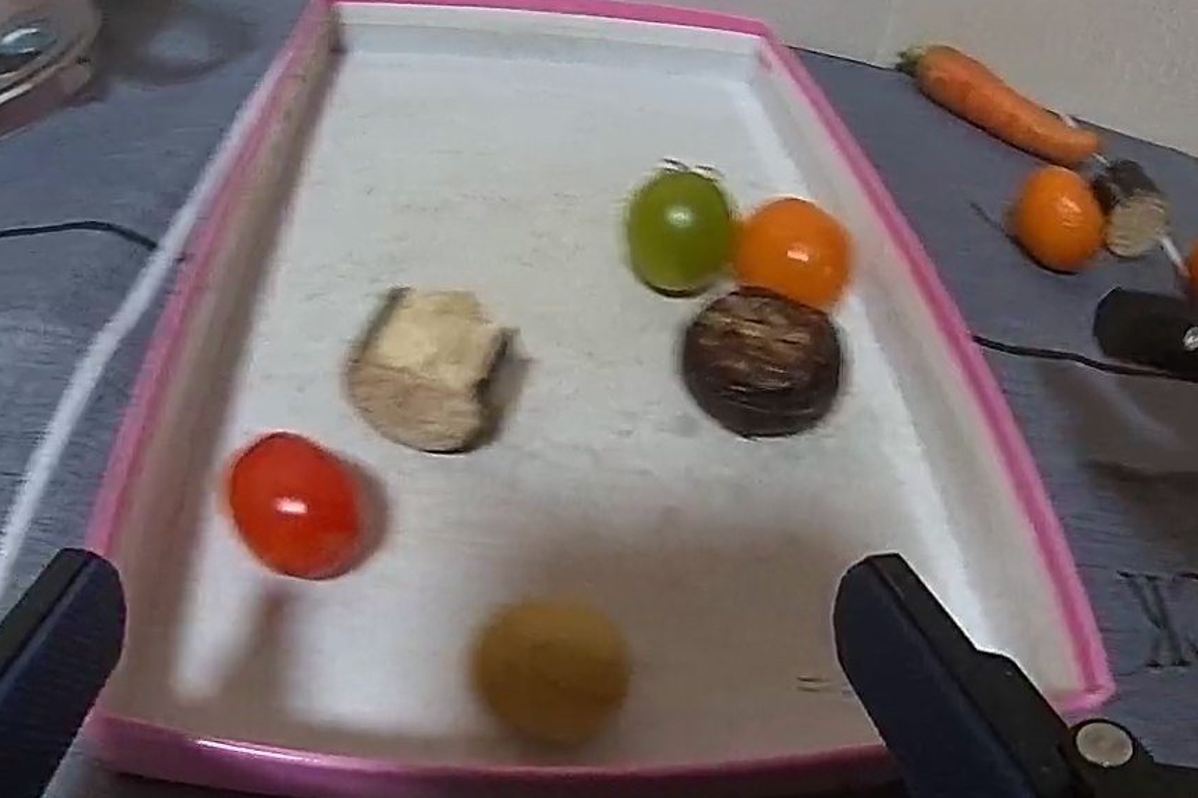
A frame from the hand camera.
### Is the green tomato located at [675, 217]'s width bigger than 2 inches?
No.

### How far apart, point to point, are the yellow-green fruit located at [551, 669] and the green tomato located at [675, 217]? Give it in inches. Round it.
5 inches.

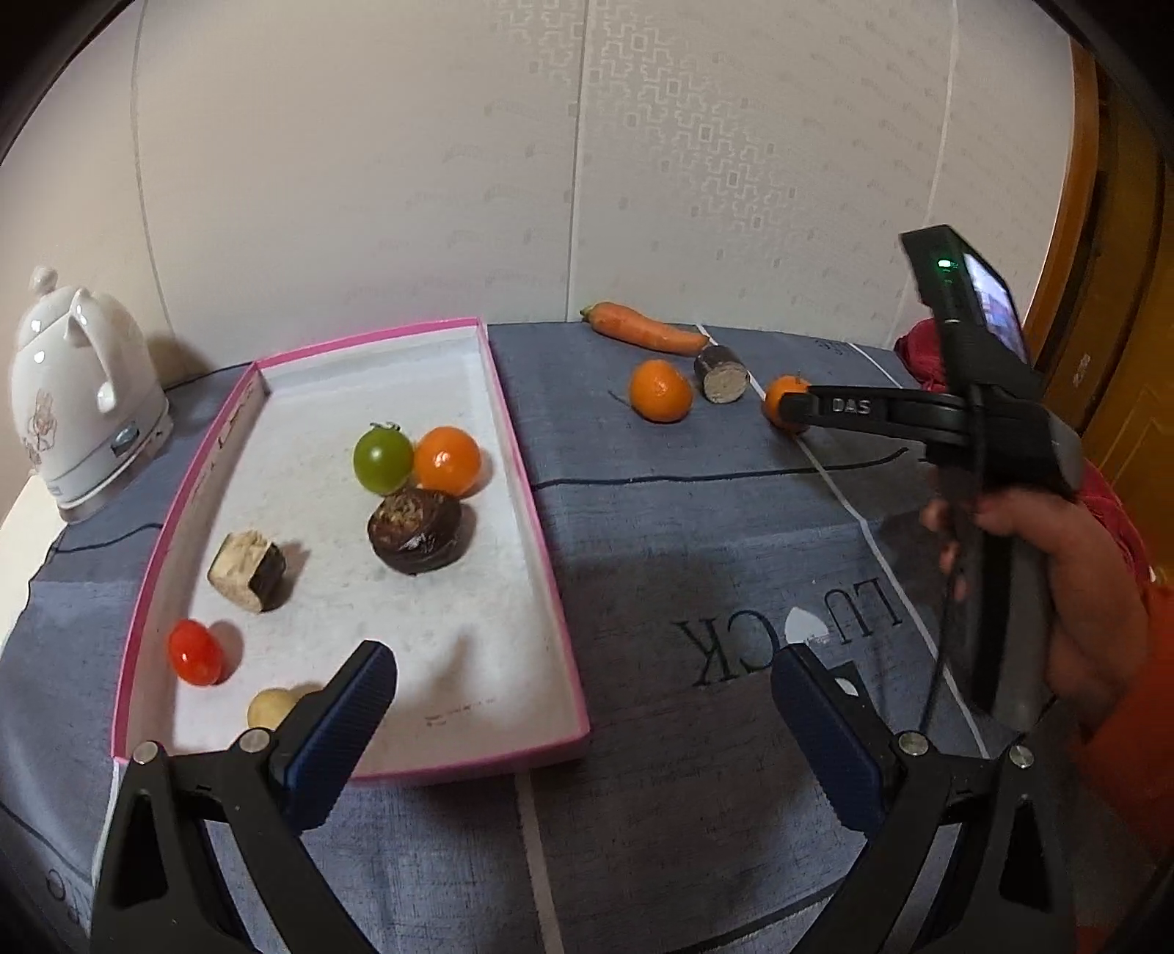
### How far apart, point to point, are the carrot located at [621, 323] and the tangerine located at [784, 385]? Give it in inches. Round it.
6 inches.

